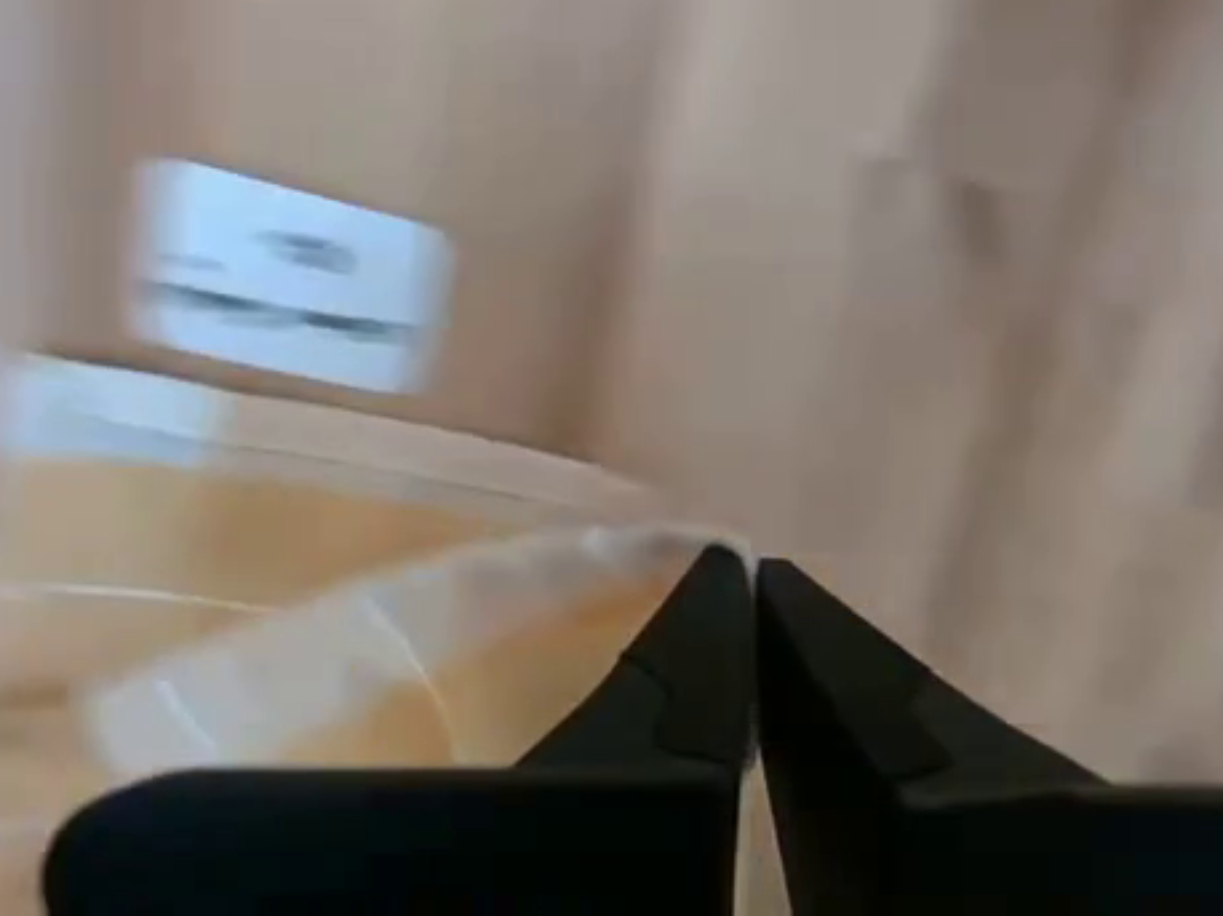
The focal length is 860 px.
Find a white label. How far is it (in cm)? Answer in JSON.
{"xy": [295, 279], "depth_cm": 15.9}
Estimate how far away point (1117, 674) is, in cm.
22.3
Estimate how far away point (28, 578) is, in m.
0.169
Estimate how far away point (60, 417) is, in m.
0.160
